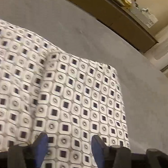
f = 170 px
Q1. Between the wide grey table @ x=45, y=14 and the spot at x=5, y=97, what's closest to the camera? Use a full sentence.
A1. Of the two, the wide grey table @ x=45, y=14 and the spot at x=5, y=97, the one nearest the camera is the spot at x=5, y=97.

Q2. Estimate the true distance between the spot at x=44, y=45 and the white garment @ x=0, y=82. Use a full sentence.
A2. The distance of the spot at x=44, y=45 from the white garment @ x=0, y=82 is about 8.5 cm.

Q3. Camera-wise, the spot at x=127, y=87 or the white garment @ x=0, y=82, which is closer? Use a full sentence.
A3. Depth-wise, of the spot at x=127, y=87 and the white garment @ x=0, y=82, the nearer is the white garment @ x=0, y=82.

